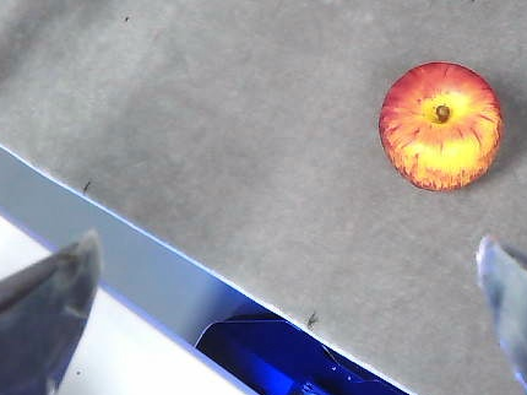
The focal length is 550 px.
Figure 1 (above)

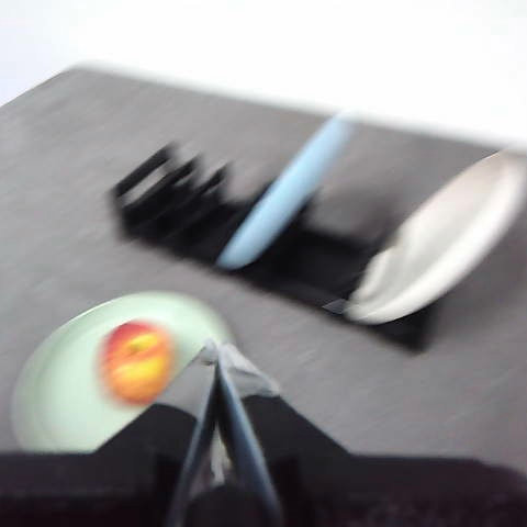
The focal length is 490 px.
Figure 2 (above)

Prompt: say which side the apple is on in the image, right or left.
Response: left

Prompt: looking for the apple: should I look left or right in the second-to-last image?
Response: right

